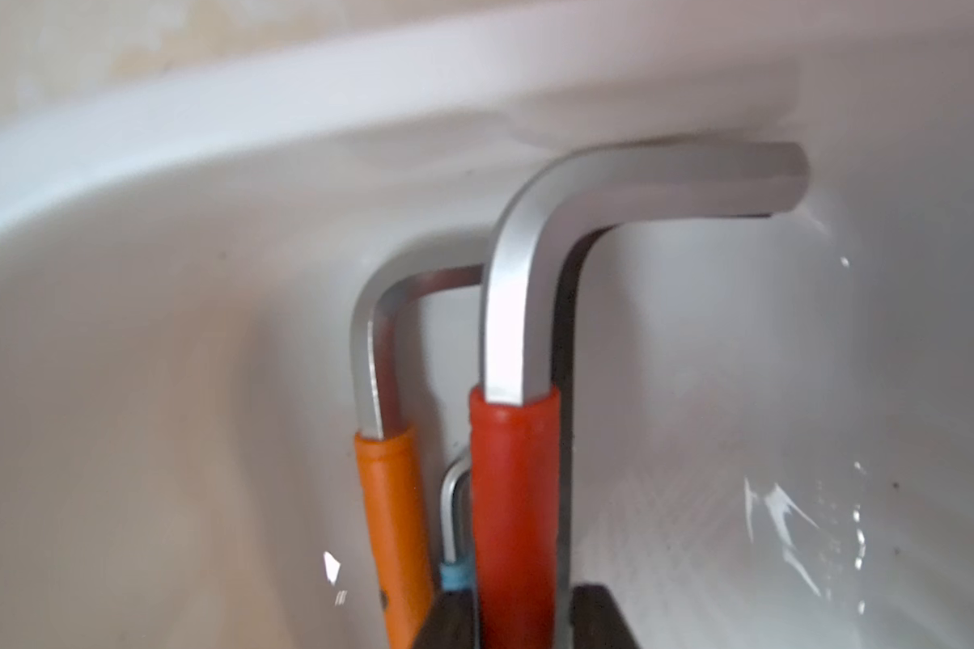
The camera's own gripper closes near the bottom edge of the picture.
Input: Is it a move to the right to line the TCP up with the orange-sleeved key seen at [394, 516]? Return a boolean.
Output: False
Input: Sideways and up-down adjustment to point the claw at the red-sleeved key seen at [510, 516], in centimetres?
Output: 0.5 centimeters to the left / 3.0 centimeters up
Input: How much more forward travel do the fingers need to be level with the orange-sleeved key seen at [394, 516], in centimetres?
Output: 1.0 centimeters
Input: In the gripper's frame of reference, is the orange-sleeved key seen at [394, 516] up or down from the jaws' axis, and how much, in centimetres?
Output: 1.7 centimeters up
